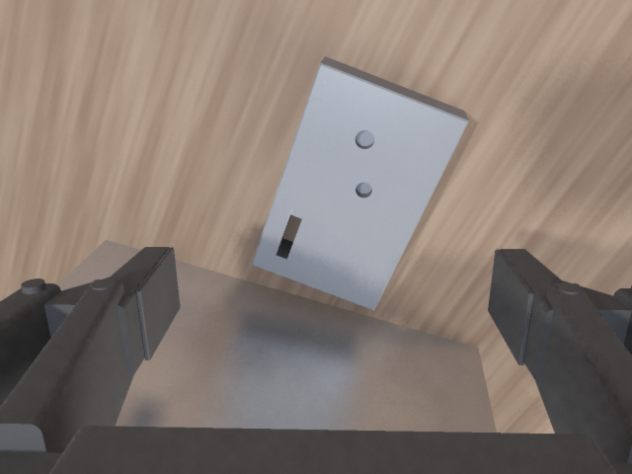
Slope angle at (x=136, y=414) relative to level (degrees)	90
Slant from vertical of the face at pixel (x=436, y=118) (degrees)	90
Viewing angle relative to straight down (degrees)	28
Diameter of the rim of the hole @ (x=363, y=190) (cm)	0.5
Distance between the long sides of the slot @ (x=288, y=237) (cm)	0.4
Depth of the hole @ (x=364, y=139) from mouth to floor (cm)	0.3
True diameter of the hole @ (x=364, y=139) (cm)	0.6
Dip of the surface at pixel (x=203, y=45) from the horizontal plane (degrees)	0
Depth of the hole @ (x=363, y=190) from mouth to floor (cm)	0.4
